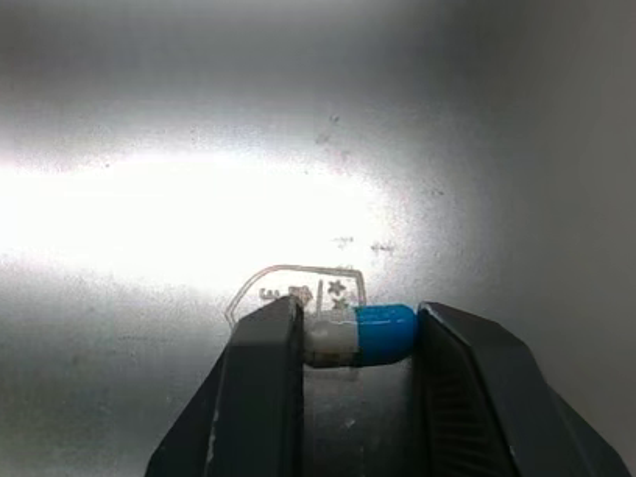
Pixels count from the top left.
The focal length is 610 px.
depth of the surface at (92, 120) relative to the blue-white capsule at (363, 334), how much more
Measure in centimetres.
2.2
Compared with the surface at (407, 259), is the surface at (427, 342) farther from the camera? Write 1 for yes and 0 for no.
0
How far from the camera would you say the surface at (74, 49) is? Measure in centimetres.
12.3
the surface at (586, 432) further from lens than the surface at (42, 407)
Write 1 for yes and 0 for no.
0
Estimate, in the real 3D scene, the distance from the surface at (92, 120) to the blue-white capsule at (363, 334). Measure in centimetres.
6.7
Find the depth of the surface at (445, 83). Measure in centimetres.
12.5
